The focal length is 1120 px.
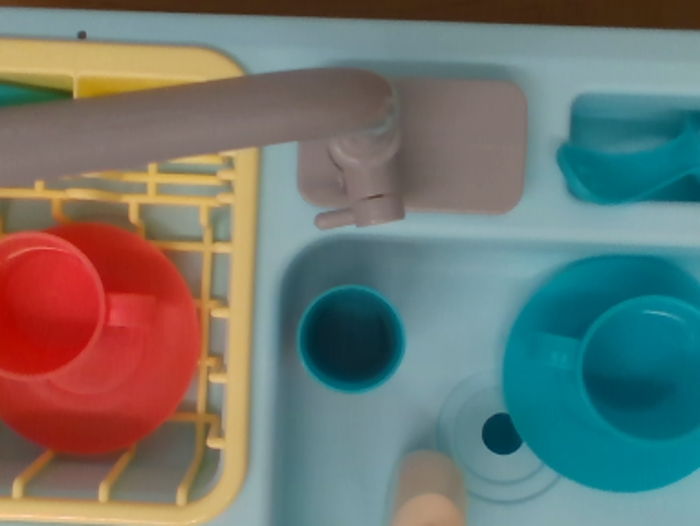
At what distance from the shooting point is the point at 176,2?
533 millimetres

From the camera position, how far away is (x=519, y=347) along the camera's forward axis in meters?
0.484

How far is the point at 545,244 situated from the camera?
44.7cm

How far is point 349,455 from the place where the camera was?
0.492 meters

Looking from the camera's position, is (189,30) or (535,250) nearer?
(189,30)

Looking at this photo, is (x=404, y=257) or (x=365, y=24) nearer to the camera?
(x=365, y=24)

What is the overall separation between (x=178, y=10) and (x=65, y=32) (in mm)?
108

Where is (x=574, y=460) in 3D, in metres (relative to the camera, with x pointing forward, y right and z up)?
(0.484, 0.095, -0.084)

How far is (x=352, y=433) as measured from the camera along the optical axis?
491mm

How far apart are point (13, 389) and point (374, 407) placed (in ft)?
0.511

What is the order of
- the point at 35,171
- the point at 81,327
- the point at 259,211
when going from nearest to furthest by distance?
1. the point at 35,171
2. the point at 259,211
3. the point at 81,327

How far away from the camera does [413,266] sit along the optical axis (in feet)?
1.608

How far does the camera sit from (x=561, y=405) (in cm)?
48.7

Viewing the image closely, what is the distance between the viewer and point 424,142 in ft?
1.358

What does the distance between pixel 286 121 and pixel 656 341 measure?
0.881 feet

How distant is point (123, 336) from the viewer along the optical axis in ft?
1.562

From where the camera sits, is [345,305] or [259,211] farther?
[345,305]

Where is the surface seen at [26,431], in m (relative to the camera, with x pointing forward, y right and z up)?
(0.471, -0.138, -0.072)

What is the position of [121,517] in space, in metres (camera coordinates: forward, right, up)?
(0.422, -0.087, -0.097)

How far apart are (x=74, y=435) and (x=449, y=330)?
0.168 m

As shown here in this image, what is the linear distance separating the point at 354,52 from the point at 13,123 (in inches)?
8.10

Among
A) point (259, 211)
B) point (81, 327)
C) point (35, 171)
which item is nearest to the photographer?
point (35, 171)

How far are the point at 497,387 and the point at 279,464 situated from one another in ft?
0.346
